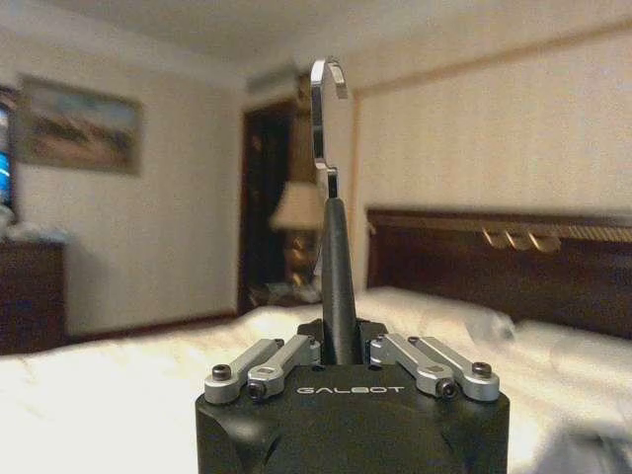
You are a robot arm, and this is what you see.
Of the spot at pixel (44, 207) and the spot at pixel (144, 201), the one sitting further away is the spot at pixel (144, 201).
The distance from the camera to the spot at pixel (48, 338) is 8 feet.
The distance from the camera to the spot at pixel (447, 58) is 7 feet.
